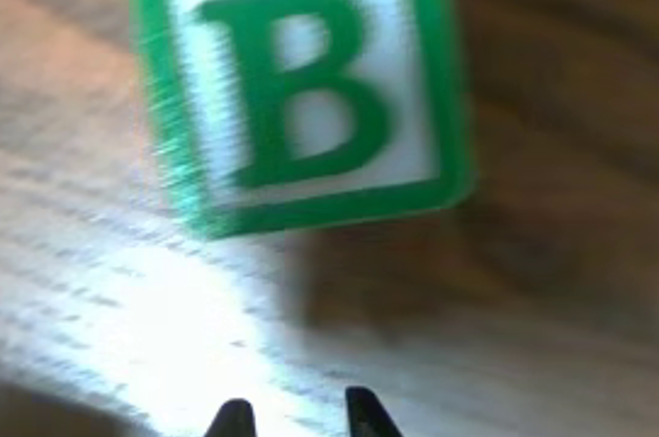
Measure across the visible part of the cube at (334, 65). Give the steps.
Physical span ≈ 3.0 cm
Opposite edges: (150, 95), (455, 46)
Span in pixels = √((455 - 150)² + (95 - 46)²) = 309 px
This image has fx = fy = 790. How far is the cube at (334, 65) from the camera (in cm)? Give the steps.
Distance = focal length · physical span / span in pixels = 790 · 3.0 / 309 = 7.7 cm
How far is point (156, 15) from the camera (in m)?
0.078
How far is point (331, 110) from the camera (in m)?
0.077
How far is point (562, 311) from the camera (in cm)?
10.7
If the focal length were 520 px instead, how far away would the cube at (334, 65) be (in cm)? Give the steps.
Distance = focal length · physical span / span in pixels = 520 · 3.0 / 309 = 5.0 cm
